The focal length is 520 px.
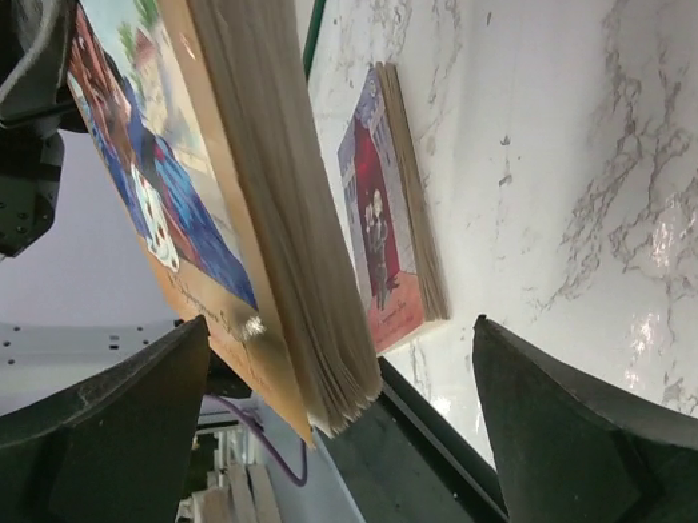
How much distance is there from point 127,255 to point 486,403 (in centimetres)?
79.5

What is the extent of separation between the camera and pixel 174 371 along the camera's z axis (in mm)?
118

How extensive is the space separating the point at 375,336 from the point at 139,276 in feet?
1.818

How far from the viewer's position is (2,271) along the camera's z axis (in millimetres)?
762

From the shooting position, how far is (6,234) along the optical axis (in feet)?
1.049

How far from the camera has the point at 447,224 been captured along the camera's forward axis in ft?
1.058

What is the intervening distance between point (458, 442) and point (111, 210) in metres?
0.677

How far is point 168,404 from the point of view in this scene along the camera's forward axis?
11.4 centimetres

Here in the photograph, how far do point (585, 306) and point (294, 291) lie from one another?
0.489 feet

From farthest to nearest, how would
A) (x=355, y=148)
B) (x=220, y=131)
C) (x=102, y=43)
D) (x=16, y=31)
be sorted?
(x=355, y=148), (x=16, y=31), (x=102, y=43), (x=220, y=131)

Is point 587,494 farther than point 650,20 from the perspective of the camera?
No

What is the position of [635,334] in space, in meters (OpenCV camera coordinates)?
(0.108, 0.027, 0.196)

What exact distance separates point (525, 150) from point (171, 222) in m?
0.171

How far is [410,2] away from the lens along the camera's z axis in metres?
0.358

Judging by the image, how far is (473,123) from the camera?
0.959 feet

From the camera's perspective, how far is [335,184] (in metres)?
0.523

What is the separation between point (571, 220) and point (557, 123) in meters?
0.044

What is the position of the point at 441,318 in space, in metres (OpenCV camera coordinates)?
(0.057, 0.035, 0.323)

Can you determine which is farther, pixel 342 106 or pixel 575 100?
pixel 342 106

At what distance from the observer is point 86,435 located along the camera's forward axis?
7.9 centimetres

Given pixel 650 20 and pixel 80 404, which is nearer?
pixel 80 404

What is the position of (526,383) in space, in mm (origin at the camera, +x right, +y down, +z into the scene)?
(36, 24, 105)

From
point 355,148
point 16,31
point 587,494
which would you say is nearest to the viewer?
point 587,494
